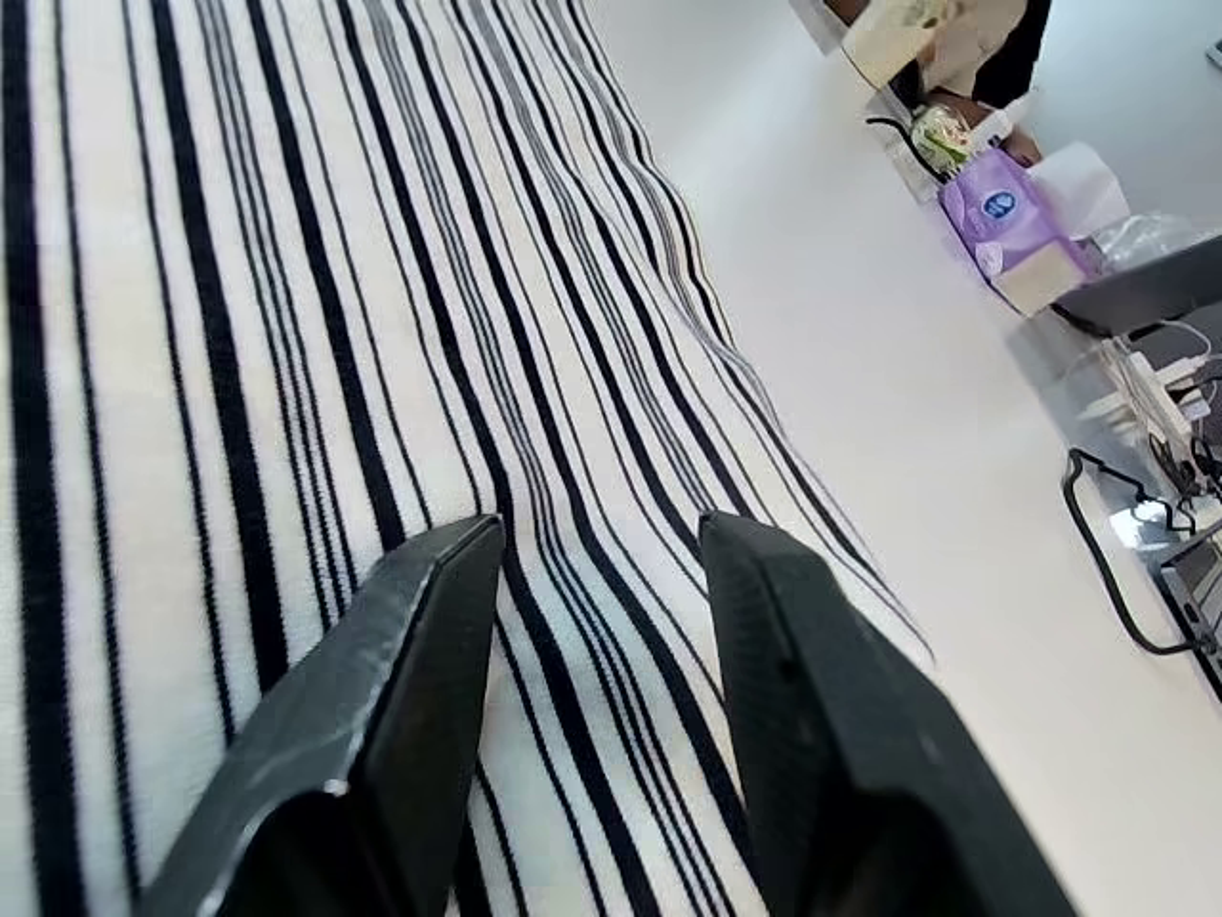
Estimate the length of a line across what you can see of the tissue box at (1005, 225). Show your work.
True size ≈ 15.1 cm
Edge pixels: (964, 167), (1057, 298)
Apparent size = sqrt((1057 - 964)^2 + (298 - 167)^2) = 161 px
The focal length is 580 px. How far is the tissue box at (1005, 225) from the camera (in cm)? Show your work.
Distance from the camera = focal length * true size / apparent size = 580 * 15.1 / 161 = 54.4 cm
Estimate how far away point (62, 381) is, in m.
0.078
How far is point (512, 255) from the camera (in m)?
0.149
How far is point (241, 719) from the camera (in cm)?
7.2
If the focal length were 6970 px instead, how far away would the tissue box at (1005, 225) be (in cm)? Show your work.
Distance from the camera = focal length * true size / apparent size = 6970 * 15.1 / 161 = 653.7 cm
